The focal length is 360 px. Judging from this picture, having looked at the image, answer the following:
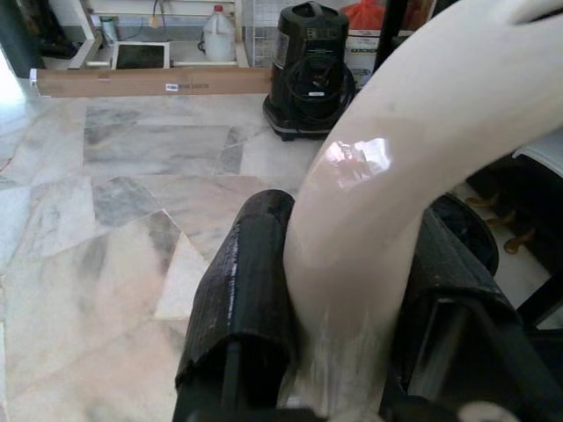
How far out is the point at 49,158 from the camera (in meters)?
1.18

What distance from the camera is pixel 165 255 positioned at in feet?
3.06

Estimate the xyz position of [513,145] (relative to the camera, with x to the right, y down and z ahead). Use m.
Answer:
(0.044, -0.012, 0.067)

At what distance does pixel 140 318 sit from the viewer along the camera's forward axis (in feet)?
2.66

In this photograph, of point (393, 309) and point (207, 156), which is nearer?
point (393, 309)

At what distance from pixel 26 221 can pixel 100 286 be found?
1.096 ft

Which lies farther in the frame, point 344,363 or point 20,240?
point 20,240

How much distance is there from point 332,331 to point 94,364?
2.765ft

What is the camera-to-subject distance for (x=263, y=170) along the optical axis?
1.20 meters

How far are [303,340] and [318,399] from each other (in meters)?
0.01

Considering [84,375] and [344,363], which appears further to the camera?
[84,375]

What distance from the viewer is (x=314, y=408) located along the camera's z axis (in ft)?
0.22

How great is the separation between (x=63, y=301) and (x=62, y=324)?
62 mm

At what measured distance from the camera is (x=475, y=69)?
61mm

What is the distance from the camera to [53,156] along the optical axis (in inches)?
46.65

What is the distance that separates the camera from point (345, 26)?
1122 mm

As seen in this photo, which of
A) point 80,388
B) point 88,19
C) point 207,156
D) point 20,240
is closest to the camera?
point 80,388

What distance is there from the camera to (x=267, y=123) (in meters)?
1.39

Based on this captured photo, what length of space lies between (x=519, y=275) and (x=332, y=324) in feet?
3.57

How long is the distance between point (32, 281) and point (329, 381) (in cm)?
101.2

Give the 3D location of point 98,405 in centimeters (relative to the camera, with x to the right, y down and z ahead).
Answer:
(-35.2, 38.6, 68.6)

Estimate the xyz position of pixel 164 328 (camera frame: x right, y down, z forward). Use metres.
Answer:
(-0.262, 0.275, 0.799)

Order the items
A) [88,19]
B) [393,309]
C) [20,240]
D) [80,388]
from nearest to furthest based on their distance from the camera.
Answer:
[393,309], [80,388], [20,240], [88,19]
